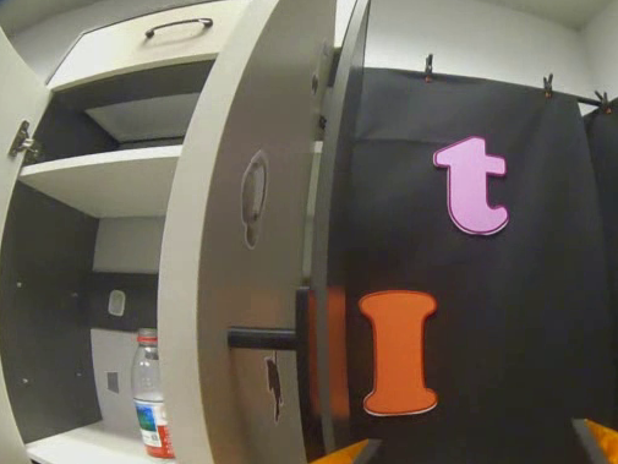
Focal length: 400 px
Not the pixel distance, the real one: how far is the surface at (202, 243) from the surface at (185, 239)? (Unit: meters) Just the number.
0.006
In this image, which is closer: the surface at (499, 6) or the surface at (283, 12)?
surface at (283, 12)
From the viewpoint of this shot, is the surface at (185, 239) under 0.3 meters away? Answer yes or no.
yes
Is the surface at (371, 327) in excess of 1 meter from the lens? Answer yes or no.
no
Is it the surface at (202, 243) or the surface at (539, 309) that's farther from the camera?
surface at (539, 309)
